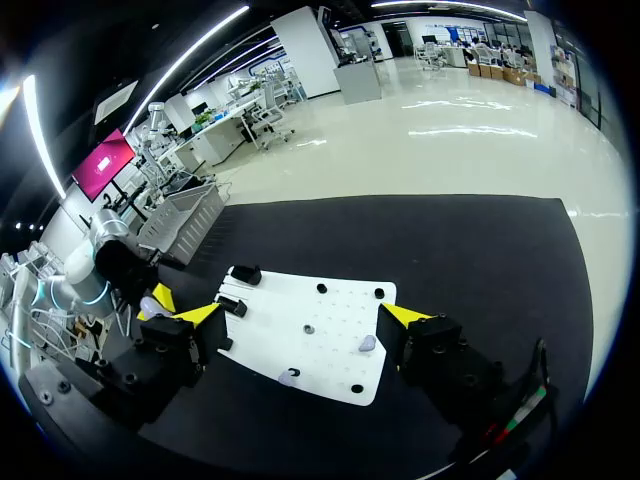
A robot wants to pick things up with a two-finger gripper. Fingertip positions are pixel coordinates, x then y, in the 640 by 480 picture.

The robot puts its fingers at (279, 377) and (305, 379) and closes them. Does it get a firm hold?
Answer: Yes

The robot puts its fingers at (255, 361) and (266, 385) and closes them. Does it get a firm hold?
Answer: No

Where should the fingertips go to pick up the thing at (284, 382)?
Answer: [[292, 393], [293, 360]]

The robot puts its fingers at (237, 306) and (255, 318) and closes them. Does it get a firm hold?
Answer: Yes

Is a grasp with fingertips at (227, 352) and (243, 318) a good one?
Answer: No

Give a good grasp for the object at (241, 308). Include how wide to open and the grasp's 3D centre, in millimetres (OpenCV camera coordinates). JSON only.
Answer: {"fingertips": [[236, 329], [256, 294]], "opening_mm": 65, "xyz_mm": [-94, 121, 300]}

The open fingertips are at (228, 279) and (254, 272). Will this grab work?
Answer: No

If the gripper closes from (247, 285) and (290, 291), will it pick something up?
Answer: No

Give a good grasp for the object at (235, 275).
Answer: [[251, 296], [265, 264]]

